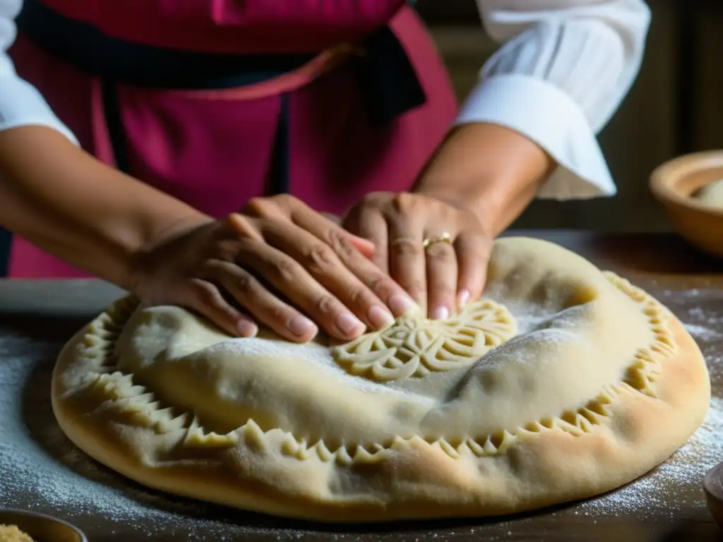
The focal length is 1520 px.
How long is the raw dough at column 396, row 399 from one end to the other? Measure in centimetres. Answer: 41.0
